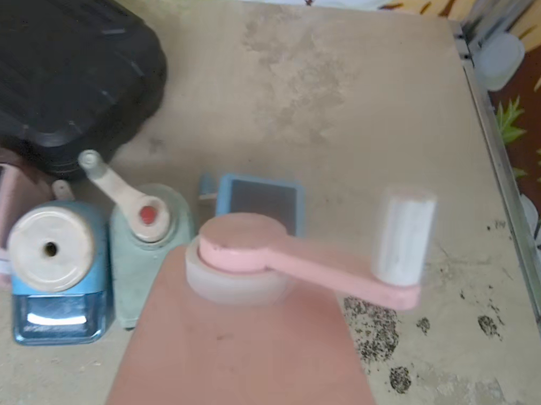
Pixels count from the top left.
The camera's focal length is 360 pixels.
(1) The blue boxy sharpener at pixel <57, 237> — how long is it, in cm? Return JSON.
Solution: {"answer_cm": 8.3}
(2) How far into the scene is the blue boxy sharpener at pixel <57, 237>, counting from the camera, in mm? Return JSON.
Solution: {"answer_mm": 214}
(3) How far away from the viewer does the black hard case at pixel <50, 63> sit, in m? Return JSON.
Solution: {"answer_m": 0.266}
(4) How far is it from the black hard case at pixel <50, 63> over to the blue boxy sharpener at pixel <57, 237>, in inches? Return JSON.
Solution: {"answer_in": 5.2}
